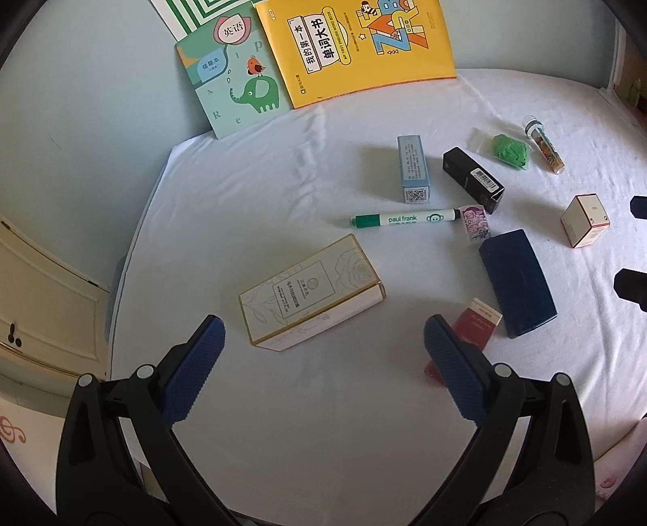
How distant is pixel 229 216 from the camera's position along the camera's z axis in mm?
327

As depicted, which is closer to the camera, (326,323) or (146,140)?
(326,323)

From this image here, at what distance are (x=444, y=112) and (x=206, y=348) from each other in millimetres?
403

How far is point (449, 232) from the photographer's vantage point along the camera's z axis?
224 mm

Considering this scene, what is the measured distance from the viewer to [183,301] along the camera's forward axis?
0.29 metres

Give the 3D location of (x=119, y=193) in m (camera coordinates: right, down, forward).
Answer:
(-0.695, -0.204, 0.610)

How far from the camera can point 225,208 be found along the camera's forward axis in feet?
1.11

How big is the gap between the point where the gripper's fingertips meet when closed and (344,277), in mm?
58

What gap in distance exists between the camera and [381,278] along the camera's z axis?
0.23 metres

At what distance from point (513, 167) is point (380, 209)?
0.610ft

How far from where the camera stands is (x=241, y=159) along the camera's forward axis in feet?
1.27

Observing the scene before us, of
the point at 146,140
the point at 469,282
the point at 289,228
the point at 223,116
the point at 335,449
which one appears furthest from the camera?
the point at 146,140

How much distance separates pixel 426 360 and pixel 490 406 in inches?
5.45

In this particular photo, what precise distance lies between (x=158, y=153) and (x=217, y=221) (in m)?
0.42

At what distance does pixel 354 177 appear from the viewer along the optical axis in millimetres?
291

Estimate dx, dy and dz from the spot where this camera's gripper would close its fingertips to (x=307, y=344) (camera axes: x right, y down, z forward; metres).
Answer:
(-0.016, 0.048, 0.087)

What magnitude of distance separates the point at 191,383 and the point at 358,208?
234mm

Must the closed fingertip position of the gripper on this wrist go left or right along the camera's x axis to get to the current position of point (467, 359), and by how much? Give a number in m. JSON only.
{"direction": "right", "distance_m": 0.050}

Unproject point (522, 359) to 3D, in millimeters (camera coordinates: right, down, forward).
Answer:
(169, 91, 150)

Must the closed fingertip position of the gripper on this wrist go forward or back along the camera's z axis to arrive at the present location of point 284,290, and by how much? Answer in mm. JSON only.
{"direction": "forward", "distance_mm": 63}

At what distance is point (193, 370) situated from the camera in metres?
0.07

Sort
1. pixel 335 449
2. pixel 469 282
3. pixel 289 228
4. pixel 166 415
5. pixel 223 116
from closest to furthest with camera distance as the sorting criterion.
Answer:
pixel 166 415
pixel 335 449
pixel 469 282
pixel 289 228
pixel 223 116

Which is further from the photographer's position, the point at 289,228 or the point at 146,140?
the point at 146,140

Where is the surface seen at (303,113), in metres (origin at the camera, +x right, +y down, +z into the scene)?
(-0.041, -0.253, 0.399)

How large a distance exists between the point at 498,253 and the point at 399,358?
125 millimetres

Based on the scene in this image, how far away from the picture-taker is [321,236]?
0.27 meters

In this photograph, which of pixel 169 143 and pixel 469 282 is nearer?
pixel 469 282
